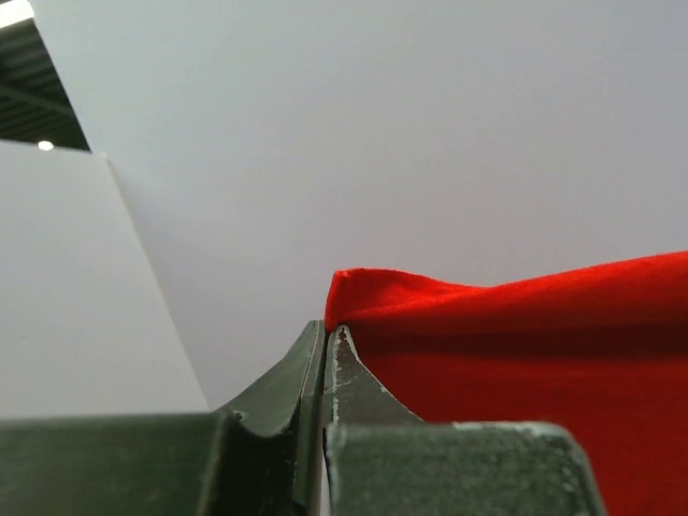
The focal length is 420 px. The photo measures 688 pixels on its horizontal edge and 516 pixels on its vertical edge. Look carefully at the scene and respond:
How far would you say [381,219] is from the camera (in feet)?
1.88

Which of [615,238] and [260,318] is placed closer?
[615,238]

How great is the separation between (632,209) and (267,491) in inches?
22.41

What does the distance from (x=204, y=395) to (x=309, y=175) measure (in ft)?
1.33

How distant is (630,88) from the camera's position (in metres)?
0.48

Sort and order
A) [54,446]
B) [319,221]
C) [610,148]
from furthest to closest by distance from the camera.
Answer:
[319,221], [610,148], [54,446]

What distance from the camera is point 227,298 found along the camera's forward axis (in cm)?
65.5

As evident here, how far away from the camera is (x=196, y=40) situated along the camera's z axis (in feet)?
1.96

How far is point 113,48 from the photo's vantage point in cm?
63.3

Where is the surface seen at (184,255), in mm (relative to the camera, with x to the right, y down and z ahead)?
(-264, -10, 662)

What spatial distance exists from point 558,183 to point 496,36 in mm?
194

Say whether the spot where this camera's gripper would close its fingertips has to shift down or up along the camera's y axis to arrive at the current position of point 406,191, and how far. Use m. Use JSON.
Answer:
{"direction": "up", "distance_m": 0.117}

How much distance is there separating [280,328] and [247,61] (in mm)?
388

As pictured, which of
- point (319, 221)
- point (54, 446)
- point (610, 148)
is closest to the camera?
point (54, 446)

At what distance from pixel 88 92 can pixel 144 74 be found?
10.9cm

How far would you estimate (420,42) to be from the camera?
0.53 metres

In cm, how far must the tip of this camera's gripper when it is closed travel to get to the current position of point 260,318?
51.8

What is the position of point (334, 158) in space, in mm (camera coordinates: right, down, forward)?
(-22, -141, 577)

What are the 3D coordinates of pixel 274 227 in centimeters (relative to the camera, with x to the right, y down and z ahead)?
(-11.2, -5.0, 61.6)

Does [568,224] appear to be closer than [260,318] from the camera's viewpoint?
Yes

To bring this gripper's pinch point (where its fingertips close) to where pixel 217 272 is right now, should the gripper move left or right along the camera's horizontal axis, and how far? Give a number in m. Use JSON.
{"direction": "left", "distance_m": 0.199}

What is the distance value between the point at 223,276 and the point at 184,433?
0.65 metres

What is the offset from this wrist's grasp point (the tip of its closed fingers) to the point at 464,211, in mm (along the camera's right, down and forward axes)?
(156, -90, 396)

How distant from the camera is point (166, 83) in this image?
0.62 metres

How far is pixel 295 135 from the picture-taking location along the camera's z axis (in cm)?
58.6

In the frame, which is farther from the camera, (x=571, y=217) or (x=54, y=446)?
(x=571, y=217)

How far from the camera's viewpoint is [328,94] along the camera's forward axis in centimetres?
56.4
